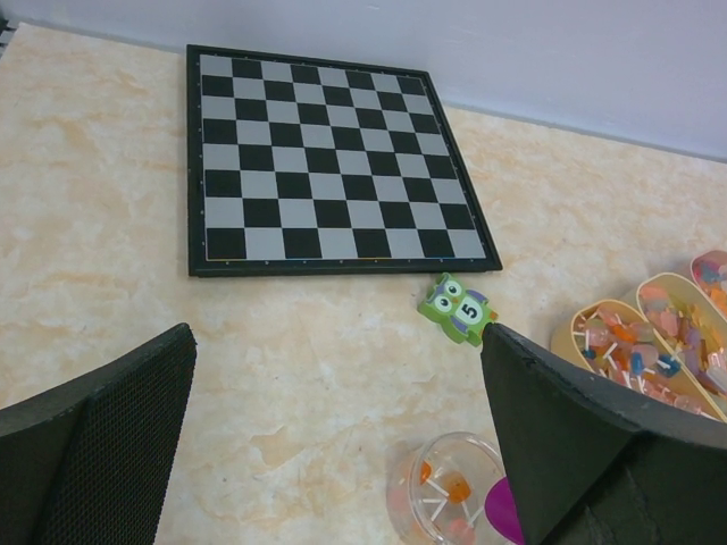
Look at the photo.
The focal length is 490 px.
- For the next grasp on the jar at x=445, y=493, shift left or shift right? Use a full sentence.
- To reach the jar at x=445, y=493, the hand has to go right.
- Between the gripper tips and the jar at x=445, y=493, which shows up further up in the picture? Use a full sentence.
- The gripper tips are further up in the picture.
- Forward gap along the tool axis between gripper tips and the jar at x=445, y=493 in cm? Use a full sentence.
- The jar at x=445, y=493 lies ahead of the gripper tips, along the gripper axis, by 3.6 centimeters.
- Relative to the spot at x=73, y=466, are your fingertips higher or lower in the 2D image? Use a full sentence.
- The fingertips are higher in the 2D image.
